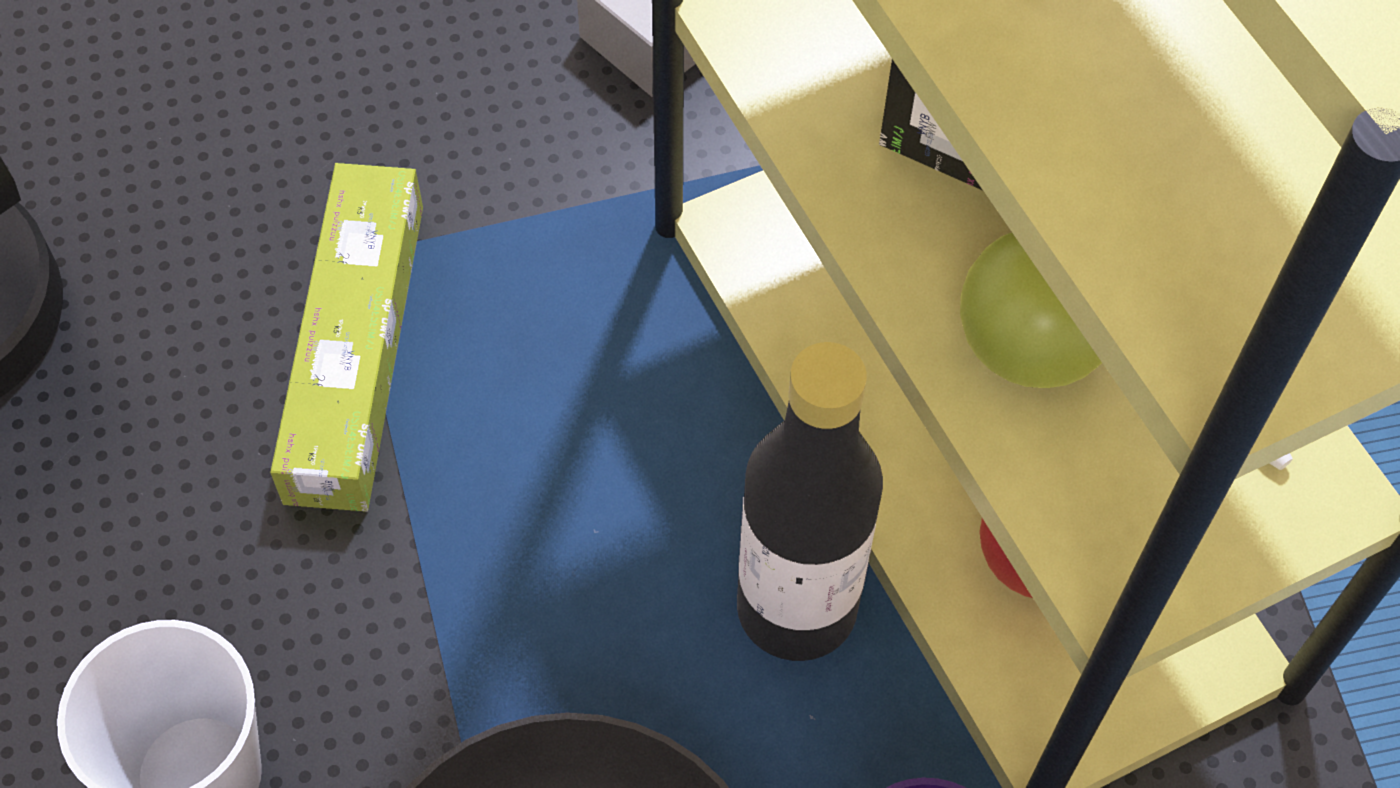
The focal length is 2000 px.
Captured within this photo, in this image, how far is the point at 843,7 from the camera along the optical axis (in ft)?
3.04

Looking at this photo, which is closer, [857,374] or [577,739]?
[857,374]

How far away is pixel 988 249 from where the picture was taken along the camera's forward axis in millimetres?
809

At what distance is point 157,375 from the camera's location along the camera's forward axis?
3.446ft

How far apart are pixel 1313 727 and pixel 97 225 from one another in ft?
2.26

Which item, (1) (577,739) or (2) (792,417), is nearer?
(2) (792,417)

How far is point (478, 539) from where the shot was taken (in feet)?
3.30

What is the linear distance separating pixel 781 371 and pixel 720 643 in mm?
148

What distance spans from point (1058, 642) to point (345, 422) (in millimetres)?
366

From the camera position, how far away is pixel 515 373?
105.2 centimetres

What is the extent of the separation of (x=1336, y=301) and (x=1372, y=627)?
1374 millimetres

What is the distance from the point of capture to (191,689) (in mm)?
933

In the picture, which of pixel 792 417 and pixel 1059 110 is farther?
pixel 792 417

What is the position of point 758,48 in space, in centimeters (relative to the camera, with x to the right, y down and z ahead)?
(2.7, -15.8, 91.6)

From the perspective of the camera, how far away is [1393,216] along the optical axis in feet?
2.17

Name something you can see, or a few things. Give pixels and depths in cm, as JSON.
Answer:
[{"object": "box", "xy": [348, 339], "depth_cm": 101.8}]

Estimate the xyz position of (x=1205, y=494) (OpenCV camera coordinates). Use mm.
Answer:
(154, 31, 611)

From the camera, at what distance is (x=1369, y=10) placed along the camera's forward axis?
480 millimetres
